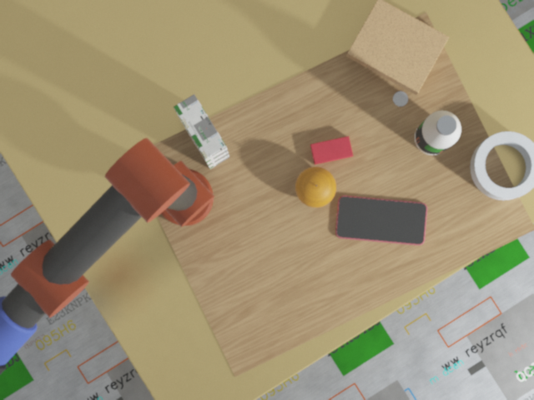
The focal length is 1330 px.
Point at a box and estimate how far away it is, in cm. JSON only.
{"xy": [397, 46], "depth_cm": 218.9}
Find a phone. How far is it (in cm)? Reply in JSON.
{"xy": [381, 220], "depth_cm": 219.4}
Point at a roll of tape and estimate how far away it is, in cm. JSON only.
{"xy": [482, 176], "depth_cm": 215.9}
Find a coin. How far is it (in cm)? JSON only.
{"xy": [400, 98], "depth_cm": 221.2}
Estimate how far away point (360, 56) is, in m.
2.187
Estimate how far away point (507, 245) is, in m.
2.931
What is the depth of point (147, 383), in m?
2.188
